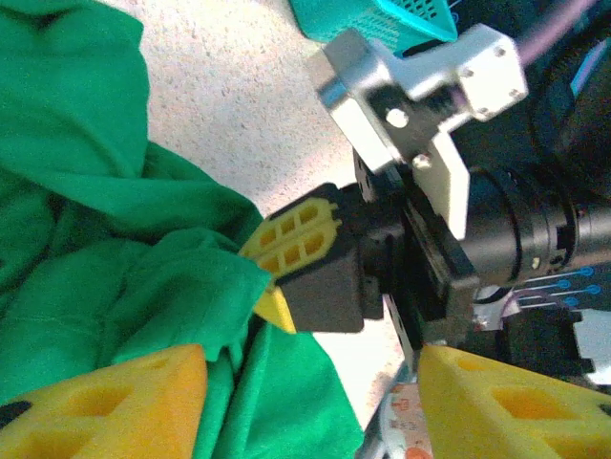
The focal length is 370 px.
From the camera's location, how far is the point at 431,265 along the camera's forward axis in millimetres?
138

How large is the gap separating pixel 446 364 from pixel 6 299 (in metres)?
0.173

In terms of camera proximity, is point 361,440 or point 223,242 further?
point 361,440

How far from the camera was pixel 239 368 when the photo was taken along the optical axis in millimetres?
196

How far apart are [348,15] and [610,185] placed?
1.066 ft

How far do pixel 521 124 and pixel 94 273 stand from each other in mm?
651

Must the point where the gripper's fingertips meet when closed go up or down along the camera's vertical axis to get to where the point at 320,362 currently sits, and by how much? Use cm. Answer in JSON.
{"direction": "down", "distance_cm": 6.1}

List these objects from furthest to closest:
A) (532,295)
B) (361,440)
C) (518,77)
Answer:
(532,295), (361,440), (518,77)

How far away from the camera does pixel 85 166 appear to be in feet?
0.515

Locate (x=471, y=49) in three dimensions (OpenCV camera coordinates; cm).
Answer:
(4.8, -5.2, 10.6)

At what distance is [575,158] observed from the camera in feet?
0.476

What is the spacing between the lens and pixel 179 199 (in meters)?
0.191

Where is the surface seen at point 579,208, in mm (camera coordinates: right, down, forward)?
(116, -8, 155)

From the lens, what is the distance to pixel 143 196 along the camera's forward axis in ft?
0.569

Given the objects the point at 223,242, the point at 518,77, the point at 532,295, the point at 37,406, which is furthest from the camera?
the point at 532,295

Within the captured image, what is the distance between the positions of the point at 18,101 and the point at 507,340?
1.514 ft

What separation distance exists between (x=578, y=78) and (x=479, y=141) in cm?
15.8

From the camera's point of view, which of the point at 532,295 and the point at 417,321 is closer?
the point at 417,321

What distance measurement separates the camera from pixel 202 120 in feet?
0.969

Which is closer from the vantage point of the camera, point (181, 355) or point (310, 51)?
point (181, 355)

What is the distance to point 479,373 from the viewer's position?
2.90 inches

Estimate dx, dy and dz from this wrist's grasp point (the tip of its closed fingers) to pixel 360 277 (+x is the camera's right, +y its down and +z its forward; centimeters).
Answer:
(2.2, -1.3, 6.8)

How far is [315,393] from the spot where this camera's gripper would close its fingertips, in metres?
0.183

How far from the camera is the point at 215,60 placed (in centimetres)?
32.2

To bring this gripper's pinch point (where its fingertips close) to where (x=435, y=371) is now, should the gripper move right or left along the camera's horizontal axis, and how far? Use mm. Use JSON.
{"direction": "right", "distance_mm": 28}

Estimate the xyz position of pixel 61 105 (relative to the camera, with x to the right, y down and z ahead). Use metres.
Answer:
(-0.101, -0.051, 0.153)
